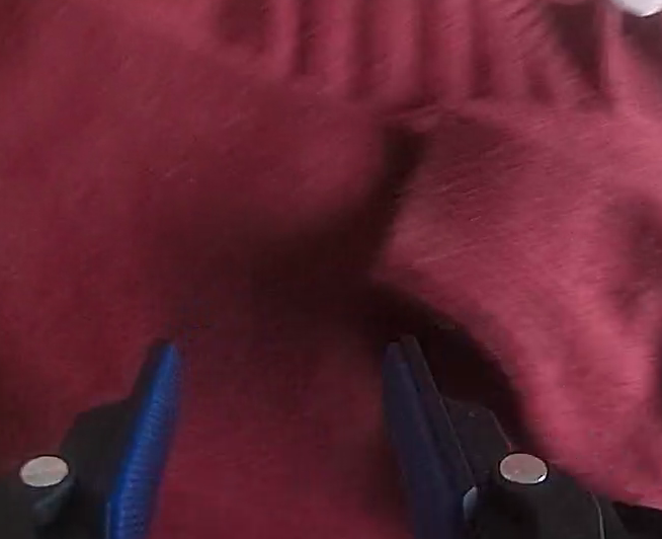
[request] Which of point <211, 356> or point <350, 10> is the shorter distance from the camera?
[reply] point <211, 356>
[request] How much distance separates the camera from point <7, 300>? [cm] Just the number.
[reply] 14.7
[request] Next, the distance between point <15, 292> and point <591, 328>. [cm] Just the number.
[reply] 17.6
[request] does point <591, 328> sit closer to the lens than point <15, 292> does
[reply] no
